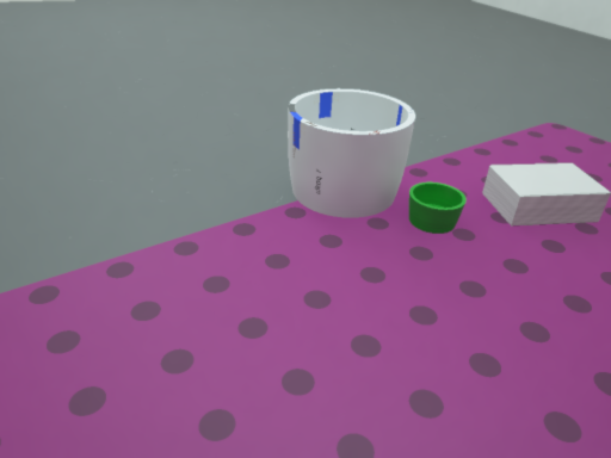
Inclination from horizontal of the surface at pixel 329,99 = 90 degrees
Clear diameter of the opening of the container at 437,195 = 34 mm
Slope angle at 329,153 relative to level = 89 degrees
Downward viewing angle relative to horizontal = 33 degrees
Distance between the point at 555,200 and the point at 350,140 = 156 mm
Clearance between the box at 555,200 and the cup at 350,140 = 68 mm
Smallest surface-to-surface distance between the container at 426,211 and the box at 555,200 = 36 mm
